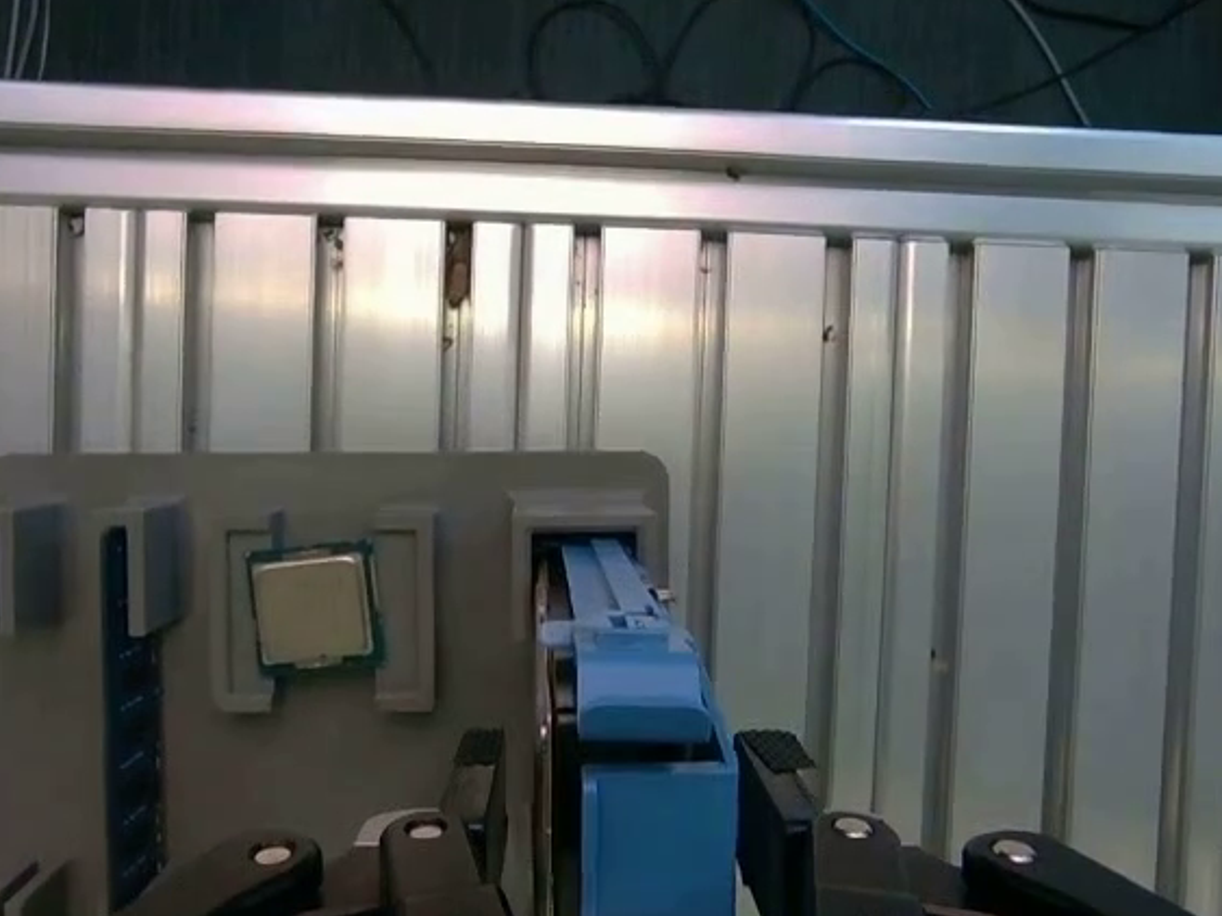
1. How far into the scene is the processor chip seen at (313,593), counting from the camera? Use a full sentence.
From the viewpoint of this photo, the processor chip seen at (313,593) is 10 inches away.
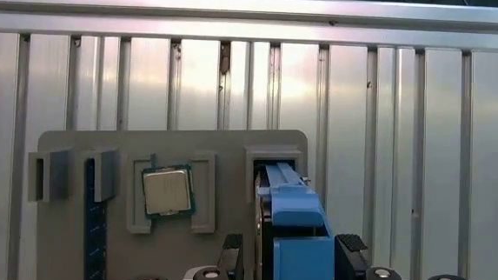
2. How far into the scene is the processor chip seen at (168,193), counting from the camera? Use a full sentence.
From the viewpoint of this photo, the processor chip seen at (168,193) is 10 inches away.
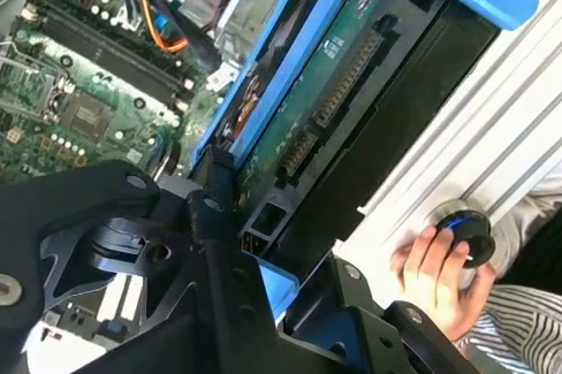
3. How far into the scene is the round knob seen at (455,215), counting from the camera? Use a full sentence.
From the viewpoint of this photo, the round knob seen at (455,215) is 19 inches away.
